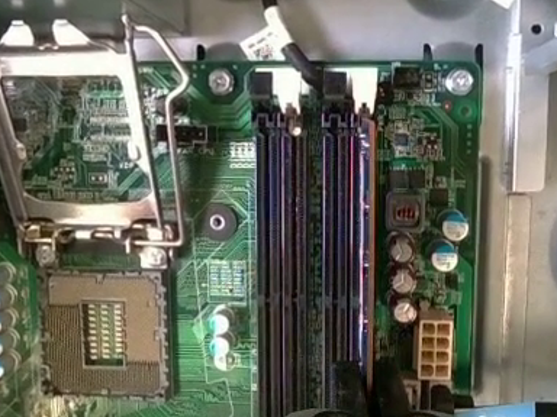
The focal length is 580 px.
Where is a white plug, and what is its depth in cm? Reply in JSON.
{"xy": [435, 349], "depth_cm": 17.0}
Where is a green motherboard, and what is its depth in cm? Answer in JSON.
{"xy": [81, 183], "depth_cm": 18.1}
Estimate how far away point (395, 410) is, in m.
0.13
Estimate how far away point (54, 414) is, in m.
0.19
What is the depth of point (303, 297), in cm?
17.6
